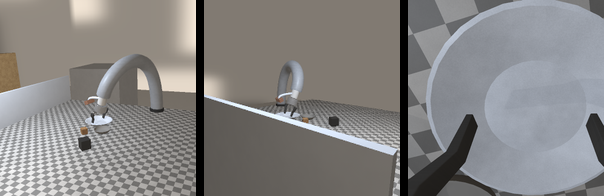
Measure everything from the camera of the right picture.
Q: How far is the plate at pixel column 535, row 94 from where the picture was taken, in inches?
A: 4.5 inches.
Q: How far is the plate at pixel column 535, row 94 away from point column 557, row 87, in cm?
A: 1.9 centimetres.
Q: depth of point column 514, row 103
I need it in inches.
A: 4.7 inches.
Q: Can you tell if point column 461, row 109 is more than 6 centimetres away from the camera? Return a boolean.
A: True
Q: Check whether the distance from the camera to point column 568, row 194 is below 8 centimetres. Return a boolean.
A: False
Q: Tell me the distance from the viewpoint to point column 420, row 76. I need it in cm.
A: 12.7 centimetres.
